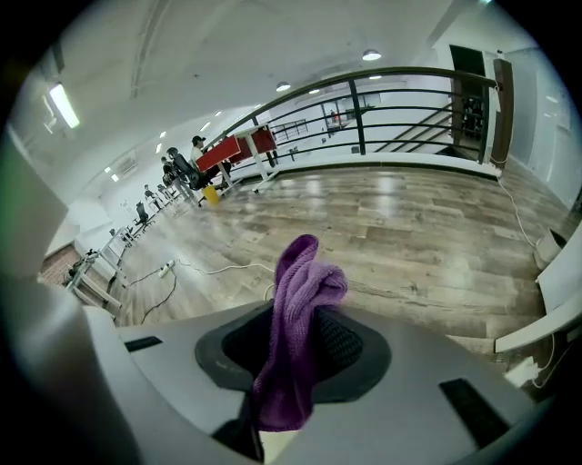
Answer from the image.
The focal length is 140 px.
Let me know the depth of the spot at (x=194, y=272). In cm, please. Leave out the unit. 94.1
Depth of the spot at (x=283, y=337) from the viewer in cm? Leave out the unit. 9.1
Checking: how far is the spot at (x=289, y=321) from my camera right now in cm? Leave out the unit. 9.0
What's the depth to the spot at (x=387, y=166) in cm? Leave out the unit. 122.6
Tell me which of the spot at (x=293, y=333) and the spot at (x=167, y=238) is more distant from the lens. spot at (x=167, y=238)
